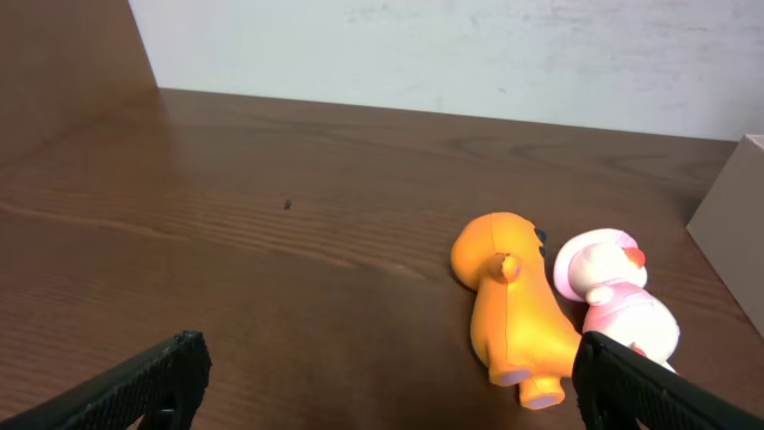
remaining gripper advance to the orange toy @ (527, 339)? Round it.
10 centimetres
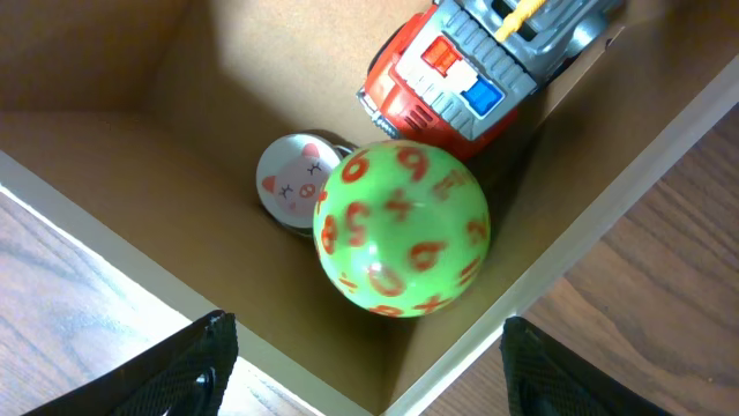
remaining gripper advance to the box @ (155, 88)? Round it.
14 centimetres
